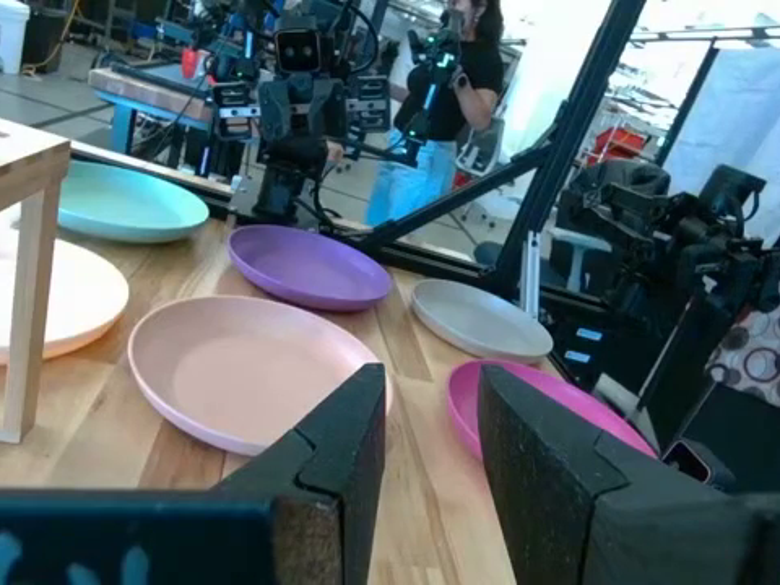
Q: Need the left-right offset of the dusky pink plate near (241, 359) wrt the fingertips.
a: 134 millimeters to the right
b: 134 millimeters to the left
A: b
Q: How far does the dusky pink plate near (241, 359) lie from the point of view of this shot?
a: 433 millimeters
b: 214 millimeters
A: a
